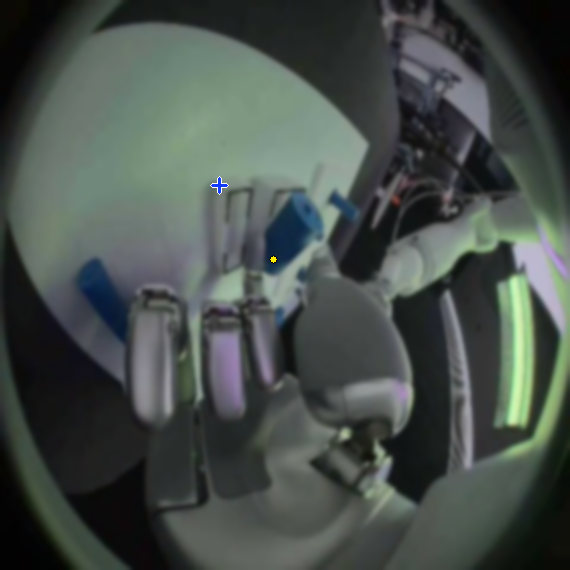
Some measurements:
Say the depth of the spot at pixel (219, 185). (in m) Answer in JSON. {"result_m": 0.087}
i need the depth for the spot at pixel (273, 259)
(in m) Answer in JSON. {"result_m": 0.128}
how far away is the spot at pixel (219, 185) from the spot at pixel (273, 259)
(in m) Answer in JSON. {"result_m": 0.062}
